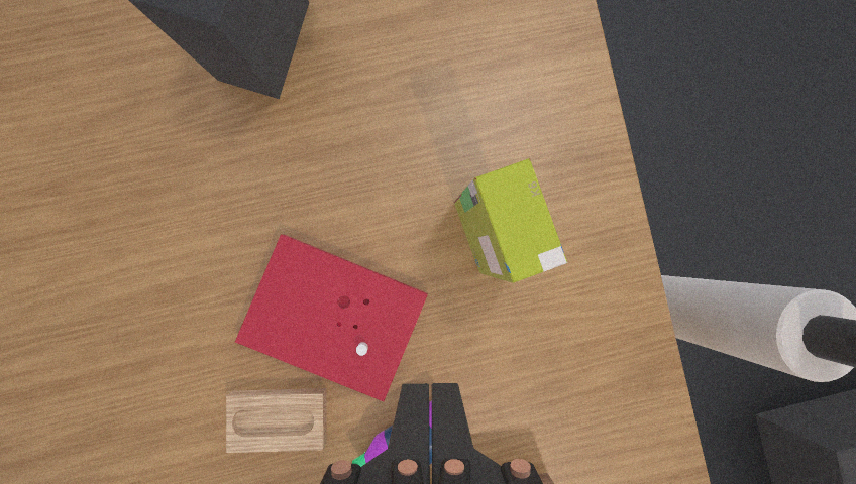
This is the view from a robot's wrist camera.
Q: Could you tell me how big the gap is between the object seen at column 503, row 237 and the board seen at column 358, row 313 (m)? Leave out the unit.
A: 0.055
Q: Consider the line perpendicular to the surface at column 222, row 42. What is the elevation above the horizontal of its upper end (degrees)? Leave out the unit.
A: 0
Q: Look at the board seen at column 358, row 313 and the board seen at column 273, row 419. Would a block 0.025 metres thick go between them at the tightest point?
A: no
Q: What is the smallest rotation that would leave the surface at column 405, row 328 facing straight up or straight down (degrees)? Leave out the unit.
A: 0
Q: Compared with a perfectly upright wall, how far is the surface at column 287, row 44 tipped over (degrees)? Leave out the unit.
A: 0
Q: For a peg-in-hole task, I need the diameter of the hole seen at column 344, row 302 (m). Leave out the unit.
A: 0.012
